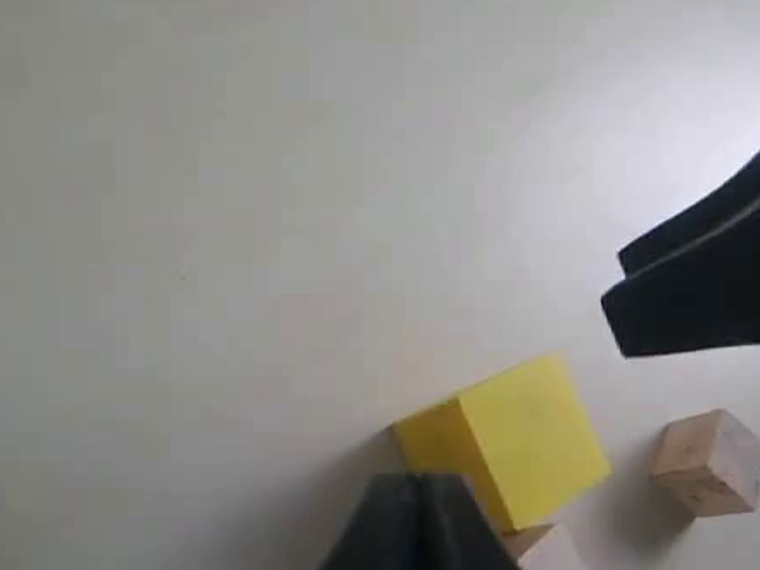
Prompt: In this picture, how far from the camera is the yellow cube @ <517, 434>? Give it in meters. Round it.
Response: 0.35 m

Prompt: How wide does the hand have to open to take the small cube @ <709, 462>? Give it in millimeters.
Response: 61 mm

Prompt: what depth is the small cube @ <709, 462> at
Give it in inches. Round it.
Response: 17 in

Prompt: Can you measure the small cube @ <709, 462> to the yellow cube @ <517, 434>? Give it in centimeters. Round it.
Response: 14 cm

